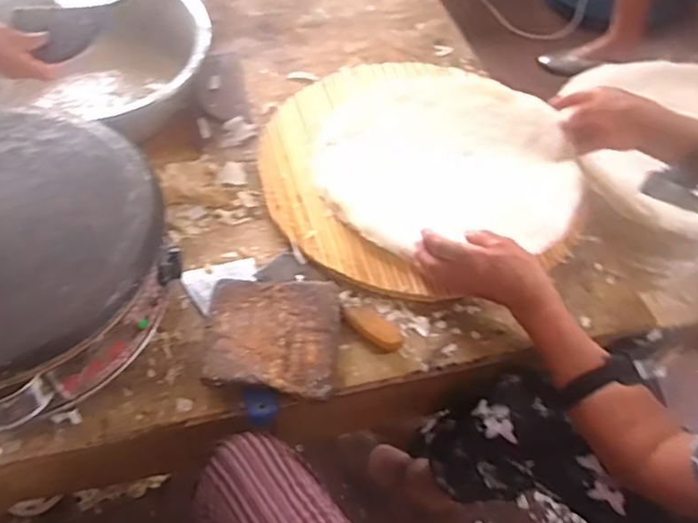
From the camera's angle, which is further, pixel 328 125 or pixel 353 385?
pixel 328 125

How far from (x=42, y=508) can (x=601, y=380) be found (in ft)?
2.96

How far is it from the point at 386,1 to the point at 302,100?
1.070 ft

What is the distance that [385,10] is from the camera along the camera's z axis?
1.19 metres

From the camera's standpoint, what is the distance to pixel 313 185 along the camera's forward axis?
87.2 cm

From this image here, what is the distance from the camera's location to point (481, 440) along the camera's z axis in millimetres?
726

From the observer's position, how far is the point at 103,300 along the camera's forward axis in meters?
0.56

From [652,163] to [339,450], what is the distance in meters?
0.65

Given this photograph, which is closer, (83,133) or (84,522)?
(83,133)

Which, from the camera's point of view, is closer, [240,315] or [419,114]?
[240,315]

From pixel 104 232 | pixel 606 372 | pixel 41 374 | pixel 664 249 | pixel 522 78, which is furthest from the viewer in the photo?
pixel 522 78

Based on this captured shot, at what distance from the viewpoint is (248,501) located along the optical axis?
0.57 metres

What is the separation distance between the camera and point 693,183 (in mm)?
885

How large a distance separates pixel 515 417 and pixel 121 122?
2.249 feet

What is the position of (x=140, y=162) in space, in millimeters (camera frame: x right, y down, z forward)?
(-234, -110, 685)

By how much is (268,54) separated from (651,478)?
2.759 ft

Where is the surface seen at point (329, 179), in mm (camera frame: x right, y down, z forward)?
(-31, -111, 880)

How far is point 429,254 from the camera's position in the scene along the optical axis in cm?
75.7

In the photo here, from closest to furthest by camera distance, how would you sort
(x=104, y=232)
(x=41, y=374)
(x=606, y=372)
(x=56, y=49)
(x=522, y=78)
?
(x=41, y=374) → (x=104, y=232) → (x=606, y=372) → (x=56, y=49) → (x=522, y=78)

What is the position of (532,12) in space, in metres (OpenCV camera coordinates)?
(0.598, -0.832, 2.309)

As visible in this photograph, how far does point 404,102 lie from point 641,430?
574mm

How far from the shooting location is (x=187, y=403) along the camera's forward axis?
65.5cm

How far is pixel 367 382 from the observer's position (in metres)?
0.70
